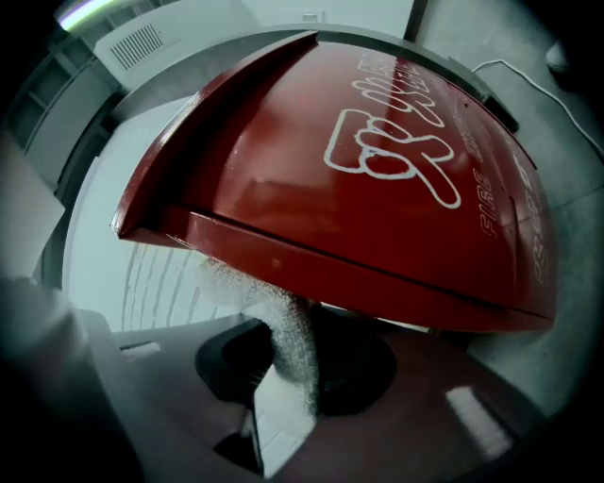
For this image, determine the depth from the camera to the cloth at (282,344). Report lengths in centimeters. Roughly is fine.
7 cm
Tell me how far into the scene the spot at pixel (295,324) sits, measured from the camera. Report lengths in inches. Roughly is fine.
3 in
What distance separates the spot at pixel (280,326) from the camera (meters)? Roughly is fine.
0.08 m
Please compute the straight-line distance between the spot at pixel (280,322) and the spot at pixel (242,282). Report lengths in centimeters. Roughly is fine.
4 cm
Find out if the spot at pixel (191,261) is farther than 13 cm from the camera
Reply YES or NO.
YES
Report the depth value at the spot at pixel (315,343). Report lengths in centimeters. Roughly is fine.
8 cm
